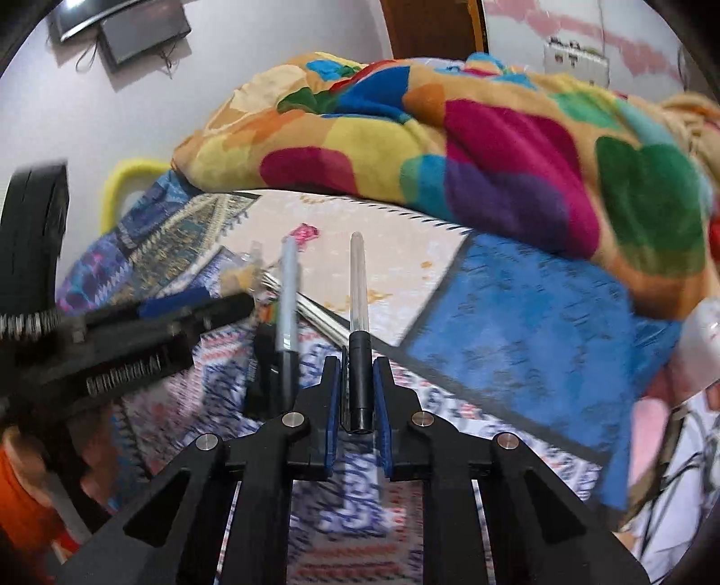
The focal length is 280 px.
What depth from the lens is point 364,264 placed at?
0.585 feet

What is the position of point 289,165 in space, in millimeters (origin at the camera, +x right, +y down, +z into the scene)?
(-77, -161, 305)

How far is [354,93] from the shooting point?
0.332 m

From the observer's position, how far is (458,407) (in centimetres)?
12.1

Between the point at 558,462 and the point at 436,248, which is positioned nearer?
the point at 558,462

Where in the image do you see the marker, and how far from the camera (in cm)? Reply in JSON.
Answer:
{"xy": [288, 293], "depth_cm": 16.8}

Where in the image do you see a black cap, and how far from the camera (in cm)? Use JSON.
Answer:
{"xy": [361, 382], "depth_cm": 11.2}

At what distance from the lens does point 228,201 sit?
0.313 meters

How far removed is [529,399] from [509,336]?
0.037m

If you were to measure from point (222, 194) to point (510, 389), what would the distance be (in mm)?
392

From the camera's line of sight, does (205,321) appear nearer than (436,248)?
Yes

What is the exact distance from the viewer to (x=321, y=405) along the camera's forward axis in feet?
0.284

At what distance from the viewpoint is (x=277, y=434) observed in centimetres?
6.9

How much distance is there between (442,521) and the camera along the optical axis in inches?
1.65

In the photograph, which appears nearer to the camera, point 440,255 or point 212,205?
point 440,255

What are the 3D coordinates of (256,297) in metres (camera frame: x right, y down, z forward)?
(-0.067, 0.000, 0.188)

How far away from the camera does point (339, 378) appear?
10.5 centimetres

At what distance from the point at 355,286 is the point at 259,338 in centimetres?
6.7

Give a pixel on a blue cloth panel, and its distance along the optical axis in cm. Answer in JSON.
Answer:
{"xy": [531, 315], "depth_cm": 13.6}

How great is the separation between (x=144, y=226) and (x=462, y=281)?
1.510 ft
